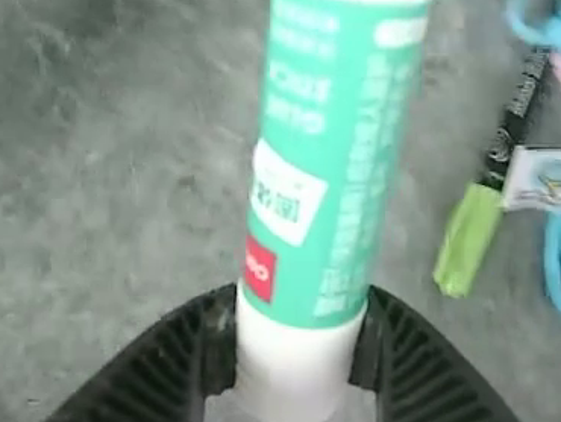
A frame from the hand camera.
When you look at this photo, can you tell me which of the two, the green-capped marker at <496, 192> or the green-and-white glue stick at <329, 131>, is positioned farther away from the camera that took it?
The green-capped marker.
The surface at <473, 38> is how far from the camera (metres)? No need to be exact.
0.24 m.
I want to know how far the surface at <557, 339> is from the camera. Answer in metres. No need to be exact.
0.25 m.
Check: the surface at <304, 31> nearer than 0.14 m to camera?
Yes.
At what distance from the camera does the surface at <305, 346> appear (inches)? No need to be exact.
5 in.
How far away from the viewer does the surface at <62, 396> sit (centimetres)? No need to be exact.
25 cm.
